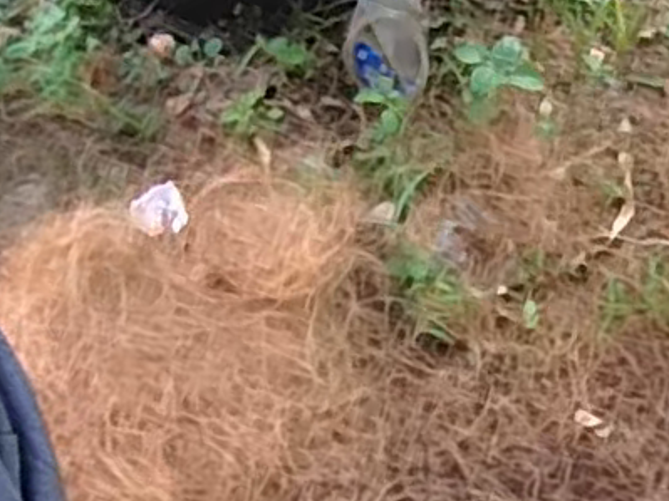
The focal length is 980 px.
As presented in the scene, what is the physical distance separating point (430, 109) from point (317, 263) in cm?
22.2

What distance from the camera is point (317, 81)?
0.810 meters

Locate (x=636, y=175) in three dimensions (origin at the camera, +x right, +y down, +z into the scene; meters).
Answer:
(0.233, -0.058, 0.748)

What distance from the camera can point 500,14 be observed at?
2.762ft

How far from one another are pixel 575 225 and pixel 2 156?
446mm

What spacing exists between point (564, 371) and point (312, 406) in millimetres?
174

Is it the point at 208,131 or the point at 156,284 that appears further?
the point at 208,131

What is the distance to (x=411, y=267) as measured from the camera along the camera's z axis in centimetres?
68.3

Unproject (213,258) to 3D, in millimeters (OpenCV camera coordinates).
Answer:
(-81, 4, 677)

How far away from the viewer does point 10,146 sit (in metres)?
0.782

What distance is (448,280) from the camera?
673 millimetres

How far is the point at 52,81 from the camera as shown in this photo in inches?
31.56

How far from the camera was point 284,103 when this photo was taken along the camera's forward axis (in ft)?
2.635

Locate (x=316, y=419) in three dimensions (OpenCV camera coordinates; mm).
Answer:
(-11, 104, 635)

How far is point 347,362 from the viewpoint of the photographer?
0.659 m

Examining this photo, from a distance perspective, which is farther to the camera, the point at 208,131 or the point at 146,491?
the point at 208,131

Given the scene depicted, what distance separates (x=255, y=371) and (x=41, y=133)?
0.946ft

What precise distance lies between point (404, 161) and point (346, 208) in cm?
9.7

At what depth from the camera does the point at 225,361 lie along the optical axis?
0.654 metres
